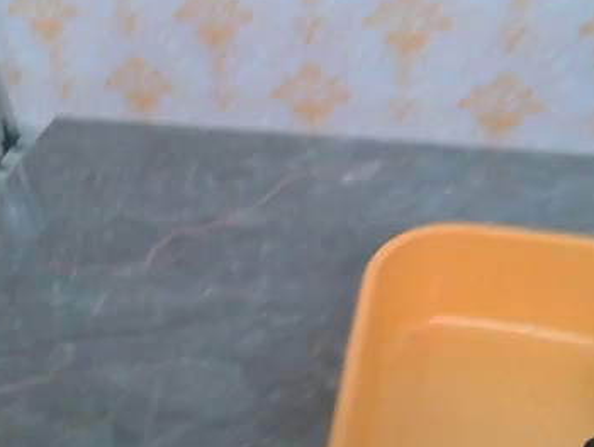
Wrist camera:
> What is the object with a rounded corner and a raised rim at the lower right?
A plastic tray or bin
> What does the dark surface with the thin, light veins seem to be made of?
It looks like marble or another stone, or a material made to resemble it.
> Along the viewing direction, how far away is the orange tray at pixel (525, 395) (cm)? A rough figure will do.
about 35 cm
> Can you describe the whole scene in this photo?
An empty-looking yellow-orange container with rounded corners sits on a dark grey, veined surface. Behind the surface is a pale wall or backing with an orange floral-like pattern. The picture is somewhat blurry, and the container is cut off by the edge of the frame.
